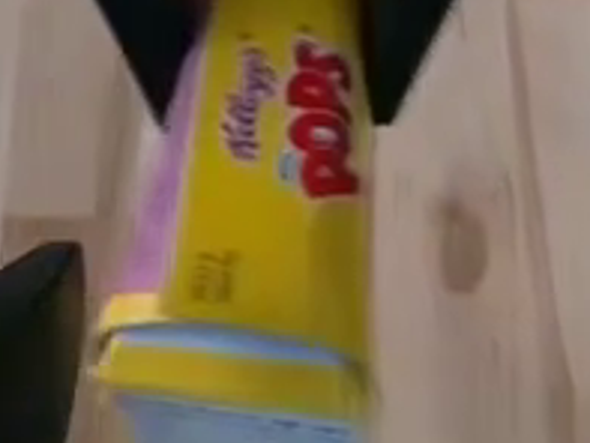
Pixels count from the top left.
Of the surface at 70,76 and the surface at 253,109, the shallower in depth is the surface at 253,109.
The depth at the surface at 16,175 is 320 millimeters.
Looking through the camera, the surface at 133,249 is about 131 millimeters away.
The surface at 238,79 sits 137 millimeters from the camera.
